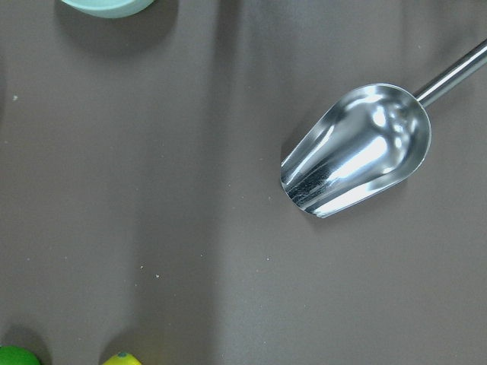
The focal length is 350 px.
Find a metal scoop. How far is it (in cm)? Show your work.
Pixel: (358, 148)
Edges: (370, 85), (413, 171)
Size in pixels = sqrt((413 - 370)^2 + (171 - 85)^2) = 96 px
Real size ≈ 9.0 cm
Depth = focal length * real size / size in pixels = 350 * 9.0 / 96 = 32.8 cm
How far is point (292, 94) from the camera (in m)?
0.369
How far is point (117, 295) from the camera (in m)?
0.370
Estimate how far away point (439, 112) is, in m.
0.364
